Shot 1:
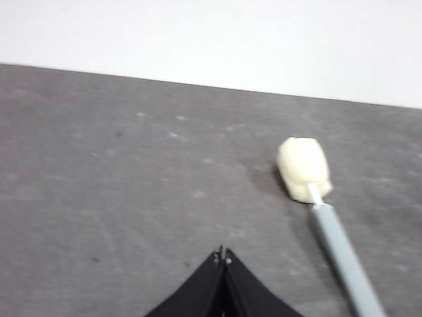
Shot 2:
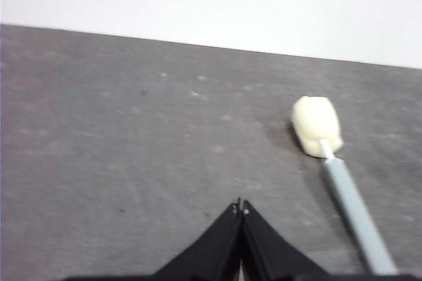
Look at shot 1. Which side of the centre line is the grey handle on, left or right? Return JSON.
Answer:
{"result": "right"}
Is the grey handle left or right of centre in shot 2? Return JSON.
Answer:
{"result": "right"}
